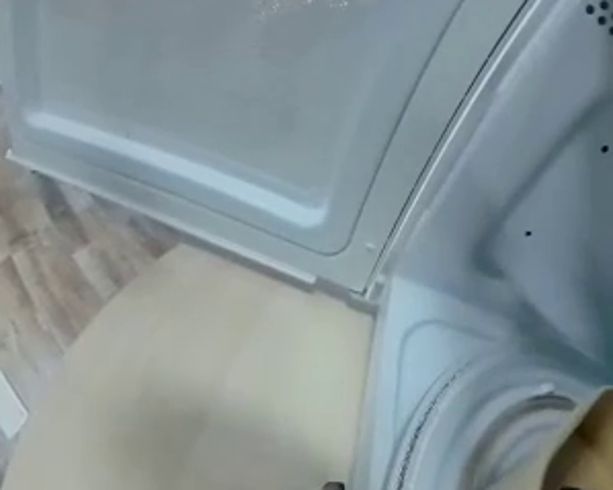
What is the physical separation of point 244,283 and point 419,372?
0.13 meters

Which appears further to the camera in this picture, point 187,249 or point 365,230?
point 187,249

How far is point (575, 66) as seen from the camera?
0.285 feet

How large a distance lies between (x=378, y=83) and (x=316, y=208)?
76 mm

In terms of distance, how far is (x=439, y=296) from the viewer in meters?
0.18

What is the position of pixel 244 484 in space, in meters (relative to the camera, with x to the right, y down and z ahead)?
(-0.041, 0.114, 0.134)

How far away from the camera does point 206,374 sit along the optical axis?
0.17 m

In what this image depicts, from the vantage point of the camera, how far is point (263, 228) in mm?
206

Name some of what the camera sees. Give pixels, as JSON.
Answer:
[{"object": "container", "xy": [601, 470]}]

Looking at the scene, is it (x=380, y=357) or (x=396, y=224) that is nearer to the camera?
(x=380, y=357)

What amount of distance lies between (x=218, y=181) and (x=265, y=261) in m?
0.06

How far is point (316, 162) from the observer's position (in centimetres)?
17.5

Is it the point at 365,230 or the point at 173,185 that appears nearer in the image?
the point at 365,230

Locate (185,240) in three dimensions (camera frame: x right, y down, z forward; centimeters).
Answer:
(-8.8, -0.5, 24.4)

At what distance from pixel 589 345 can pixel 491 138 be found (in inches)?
7.26

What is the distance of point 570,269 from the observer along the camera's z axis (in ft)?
0.49

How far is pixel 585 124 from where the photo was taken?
10.2 cm

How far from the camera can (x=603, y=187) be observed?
117 millimetres
